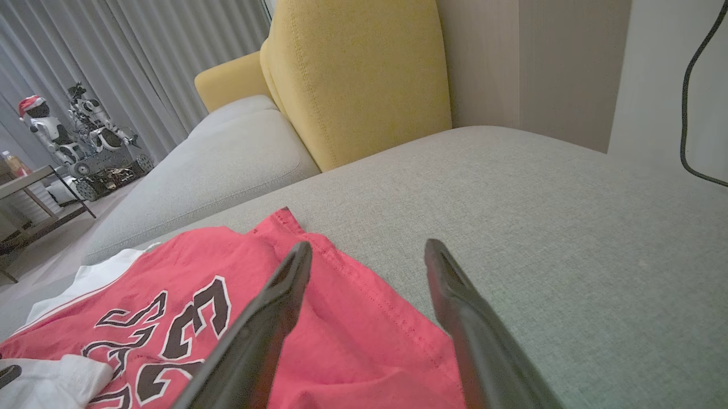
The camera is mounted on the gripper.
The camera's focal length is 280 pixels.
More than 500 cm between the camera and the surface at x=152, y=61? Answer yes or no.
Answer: no
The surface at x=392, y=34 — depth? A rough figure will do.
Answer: 50 cm.
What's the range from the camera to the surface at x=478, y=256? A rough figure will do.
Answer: Roughly 21 cm.
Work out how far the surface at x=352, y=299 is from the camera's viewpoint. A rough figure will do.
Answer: Somewhere near 20 cm.
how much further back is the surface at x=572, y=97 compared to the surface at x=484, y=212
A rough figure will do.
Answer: Estimated 25 cm.
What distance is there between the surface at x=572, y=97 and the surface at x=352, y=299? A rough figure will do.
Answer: Looks like 57 cm.
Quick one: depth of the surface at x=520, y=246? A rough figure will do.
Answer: Somewhere near 21 cm.
